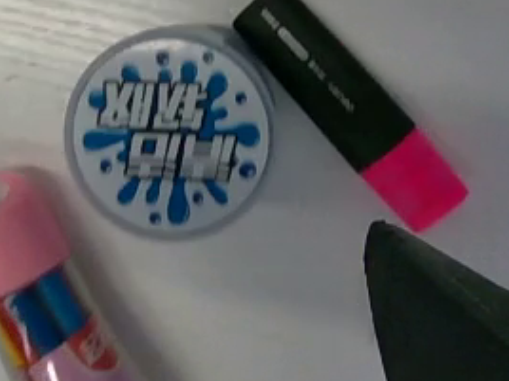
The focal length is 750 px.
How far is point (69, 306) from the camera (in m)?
0.272
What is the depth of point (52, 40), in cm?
28.9
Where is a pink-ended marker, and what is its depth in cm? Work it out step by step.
Location: (375, 133)
Edge pixels: (323, 130), (378, 83)
Apparent size = √((378 − 323)² + (130 − 83)²) = 72 px
Real size ≈ 2.6 cm
Depth = focal length × real size / apparent size = 750 × 2.6 / 72 = 27.1 cm
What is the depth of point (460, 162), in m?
0.282
